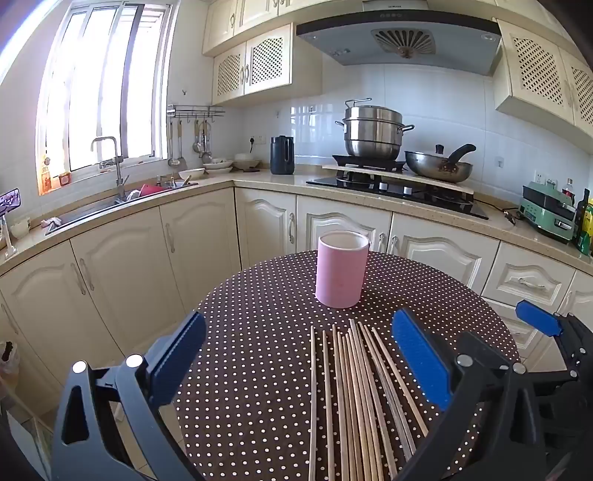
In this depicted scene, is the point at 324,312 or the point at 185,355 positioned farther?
the point at 324,312

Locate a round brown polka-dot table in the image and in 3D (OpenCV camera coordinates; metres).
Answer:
(259,333), at (-0.058, 0.128, 0.321)

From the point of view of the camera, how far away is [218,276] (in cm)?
122.9

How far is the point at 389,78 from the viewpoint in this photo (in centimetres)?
98.2

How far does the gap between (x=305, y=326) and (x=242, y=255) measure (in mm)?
1050

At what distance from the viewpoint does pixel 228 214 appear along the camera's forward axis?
1183mm

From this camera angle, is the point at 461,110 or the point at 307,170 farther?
the point at 307,170

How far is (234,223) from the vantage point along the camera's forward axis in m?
1.23

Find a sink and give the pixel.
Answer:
[111, 204]

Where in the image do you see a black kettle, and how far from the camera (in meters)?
(282, 154), 1.235 meters

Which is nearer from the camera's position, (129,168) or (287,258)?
(287,258)

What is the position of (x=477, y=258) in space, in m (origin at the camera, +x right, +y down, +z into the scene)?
(0.610, 0.036, 0.604)

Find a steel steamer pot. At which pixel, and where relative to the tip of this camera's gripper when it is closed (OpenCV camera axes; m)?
(373, 130), offset (0.319, -0.543, 0.725)

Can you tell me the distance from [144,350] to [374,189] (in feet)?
4.36

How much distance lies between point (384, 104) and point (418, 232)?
2.851ft

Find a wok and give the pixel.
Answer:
[437,167]

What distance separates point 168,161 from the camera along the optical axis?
1.29 metres

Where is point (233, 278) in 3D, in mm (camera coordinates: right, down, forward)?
(-135, 62, 454)

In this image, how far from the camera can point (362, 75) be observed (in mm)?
1063

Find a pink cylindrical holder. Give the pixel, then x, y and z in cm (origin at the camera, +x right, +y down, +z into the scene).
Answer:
(342, 274), at (6.7, 4.1, 34.8)

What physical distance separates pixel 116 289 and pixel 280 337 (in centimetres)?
85.0

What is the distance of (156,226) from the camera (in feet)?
2.78

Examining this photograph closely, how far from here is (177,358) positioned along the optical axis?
0.08 m
